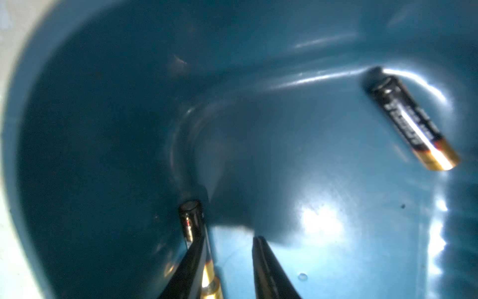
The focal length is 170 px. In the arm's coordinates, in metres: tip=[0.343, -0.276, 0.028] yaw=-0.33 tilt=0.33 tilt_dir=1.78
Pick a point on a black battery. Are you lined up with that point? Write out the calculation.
Black battery: pixel (191, 220)
Going straight down, the gripper lands at: (235, 235)
Offset right in the picture ≈ -0.021 m
Offset up in the picture ≈ 0.015 m
Picture right, in the arm's axes = (cos(yaw), sin(yaw)) = (cos(-0.33), sin(-0.33)) = (0.946, -0.324)
Picture up, in the arm's axes = (-sin(yaw), cos(yaw)) = (0.324, 0.946)
Move = offset right × picture right + offset up × picture up = -0.021 × (0.946, -0.324) + 0.015 × (0.324, 0.946) = (-0.015, 0.021) m
Target = tip + move = (0.343, -0.276) + (-0.015, 0.021) = (0.328, -0.255) m
Length of the move = √((-0.015)² + 0.021²) = 0.026 m
Lined up (within 0.02 m)? 0.026 ≥ 0.02, so no
